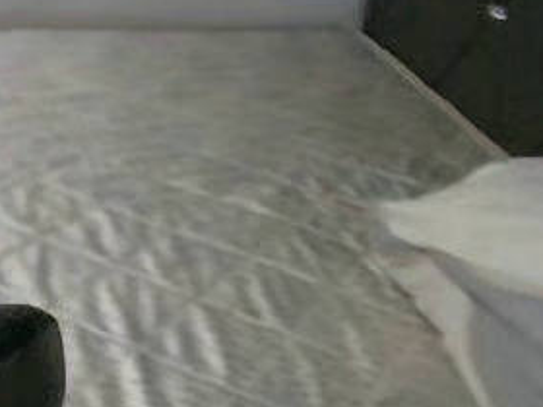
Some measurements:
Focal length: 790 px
Estimate the distance from the camera to the spot at pixel column 53, row 150. Answer in cm.
Answer: 98.9 cm
Is the spot at pixel column 282, row 340 at a shallower depth than the spot at pixel column 286, row 111? Answer yes or no.
Answer: yes
What's the range from the camera to the spot at pixel column 18, row 123? Answer in cm.
Answer: 104.4 cm
Guess how far the spot at pixel column 419, row 163 is from the lens. Answer in cm.
Answer: 105.8 cm
